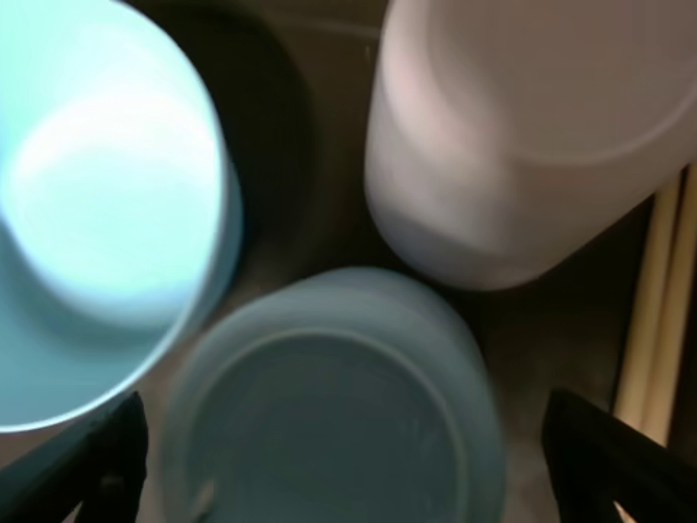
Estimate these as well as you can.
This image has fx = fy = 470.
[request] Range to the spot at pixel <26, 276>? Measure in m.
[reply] 0.173
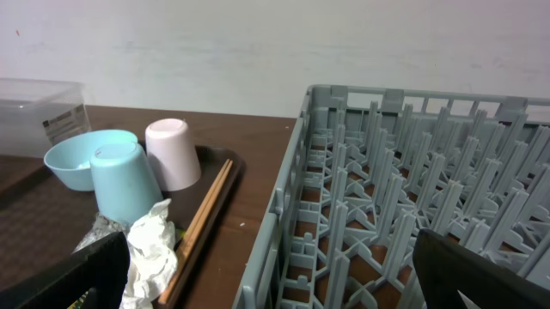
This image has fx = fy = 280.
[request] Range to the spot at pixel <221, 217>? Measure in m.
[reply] 0.348
